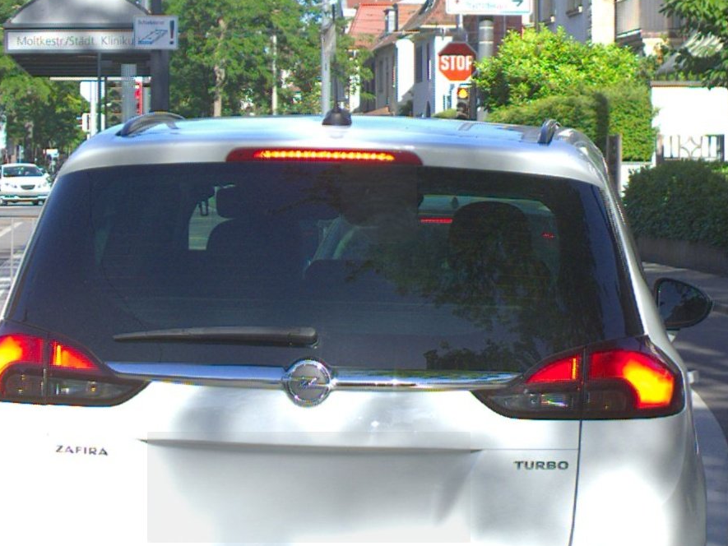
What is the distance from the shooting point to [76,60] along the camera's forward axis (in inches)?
1372

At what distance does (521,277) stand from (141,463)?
94cm

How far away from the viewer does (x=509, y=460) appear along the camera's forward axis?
622 centimetres

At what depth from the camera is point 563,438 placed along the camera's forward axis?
6.23m

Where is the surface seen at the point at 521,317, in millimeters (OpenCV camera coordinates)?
(350, 98, 6281)

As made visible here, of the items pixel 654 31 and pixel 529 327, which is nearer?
pixel 529 327

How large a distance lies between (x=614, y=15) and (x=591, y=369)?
6176 cm

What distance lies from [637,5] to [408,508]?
2410 inches

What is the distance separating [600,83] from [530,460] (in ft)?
168

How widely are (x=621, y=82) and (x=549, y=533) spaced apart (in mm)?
42399

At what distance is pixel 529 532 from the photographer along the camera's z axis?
6.25m

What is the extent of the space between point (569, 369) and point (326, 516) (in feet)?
2.15

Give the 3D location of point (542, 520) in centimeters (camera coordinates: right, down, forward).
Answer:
(40, 54, 628)

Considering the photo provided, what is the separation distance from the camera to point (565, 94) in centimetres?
5742

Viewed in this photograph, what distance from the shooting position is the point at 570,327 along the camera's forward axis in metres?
6.19

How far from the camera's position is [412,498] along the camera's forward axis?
21.0ft

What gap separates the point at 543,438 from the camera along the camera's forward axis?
6.23 meters

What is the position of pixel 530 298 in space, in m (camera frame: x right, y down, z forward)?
(0.37, 0.05, 6.25)

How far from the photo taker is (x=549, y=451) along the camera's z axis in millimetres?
6248

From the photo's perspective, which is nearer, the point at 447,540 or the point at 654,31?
the point at 447,540
